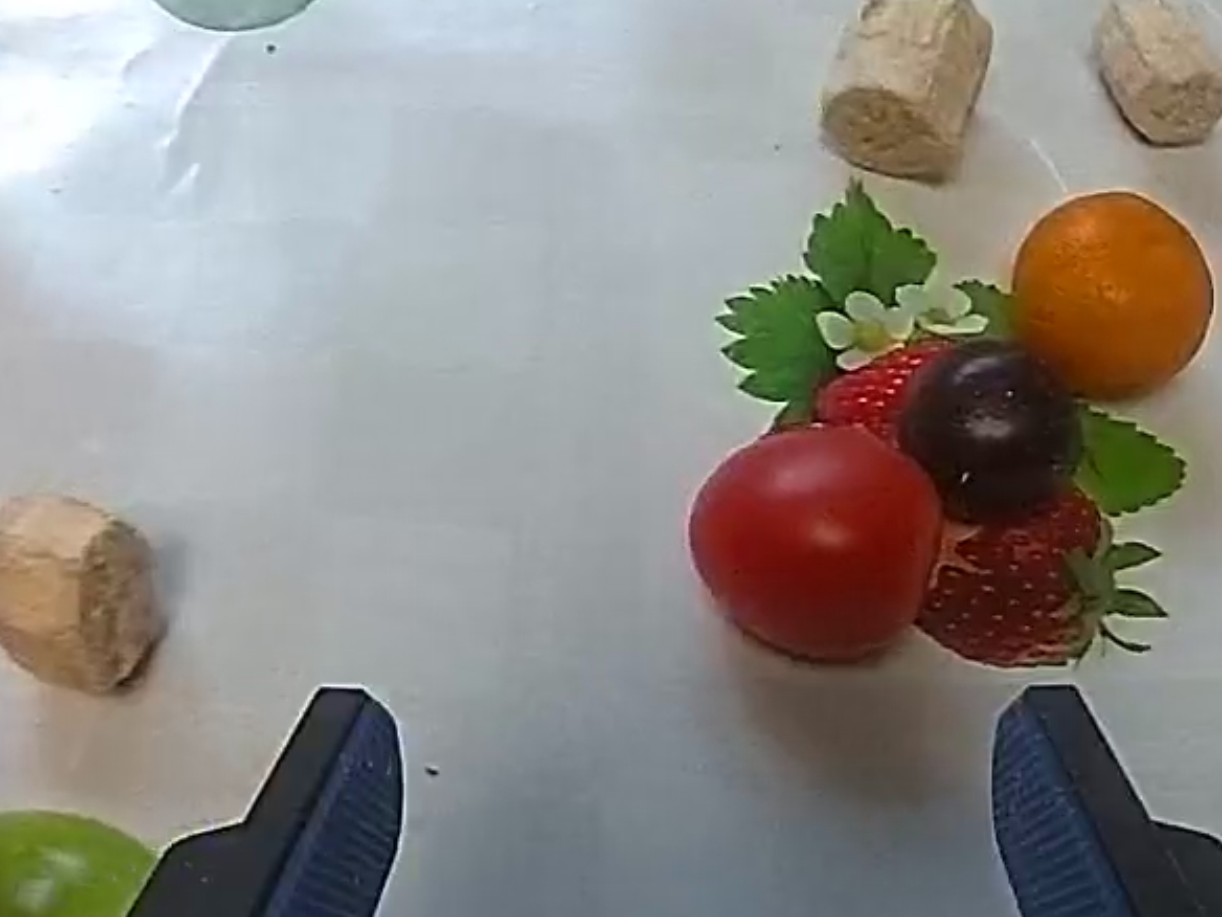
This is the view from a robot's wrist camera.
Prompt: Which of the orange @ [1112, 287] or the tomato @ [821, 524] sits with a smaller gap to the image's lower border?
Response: the tomato

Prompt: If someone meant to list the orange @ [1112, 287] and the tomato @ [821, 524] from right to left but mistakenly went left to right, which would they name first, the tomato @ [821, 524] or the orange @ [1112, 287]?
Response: the tomato

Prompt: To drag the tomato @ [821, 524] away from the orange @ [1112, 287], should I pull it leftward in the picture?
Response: yes

